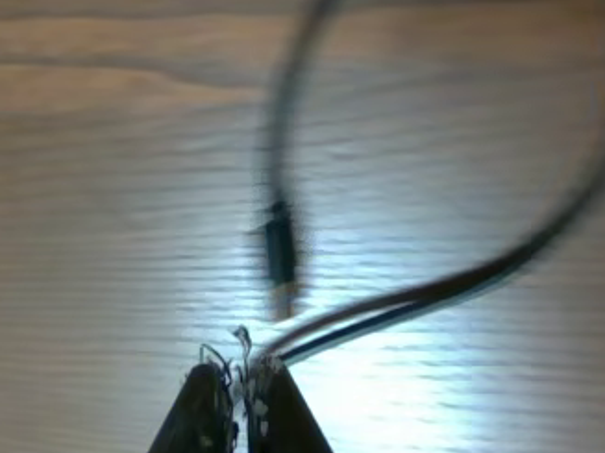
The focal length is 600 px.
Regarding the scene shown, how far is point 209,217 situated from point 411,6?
0.085 meters

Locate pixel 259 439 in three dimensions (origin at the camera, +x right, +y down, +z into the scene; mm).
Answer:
(-5, 24, 70)

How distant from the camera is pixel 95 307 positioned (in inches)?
8.29

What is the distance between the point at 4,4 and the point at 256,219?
0.105 m

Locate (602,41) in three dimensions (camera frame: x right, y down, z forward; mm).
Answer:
(72, -45, 153)

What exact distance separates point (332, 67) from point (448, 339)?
0.088m

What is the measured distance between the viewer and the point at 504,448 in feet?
0.650

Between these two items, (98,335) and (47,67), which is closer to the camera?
(47,67)

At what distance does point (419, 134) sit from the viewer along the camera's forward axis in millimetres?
169

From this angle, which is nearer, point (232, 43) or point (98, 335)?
point (232, 43)

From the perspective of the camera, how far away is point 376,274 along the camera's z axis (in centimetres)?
18.6

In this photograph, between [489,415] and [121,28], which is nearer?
[121,28]

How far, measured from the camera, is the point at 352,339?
0.639ft

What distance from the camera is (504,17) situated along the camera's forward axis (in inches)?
6.10

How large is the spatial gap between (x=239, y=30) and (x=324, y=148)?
42 millimetres

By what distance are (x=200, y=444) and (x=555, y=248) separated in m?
0.134

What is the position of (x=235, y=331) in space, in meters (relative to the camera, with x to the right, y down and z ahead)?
(-0.023, 0.035, 0.203)

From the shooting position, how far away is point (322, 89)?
0.555ft

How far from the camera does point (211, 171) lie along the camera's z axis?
7.24 inches

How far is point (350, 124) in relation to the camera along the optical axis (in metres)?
0.171

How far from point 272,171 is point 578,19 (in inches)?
3.44
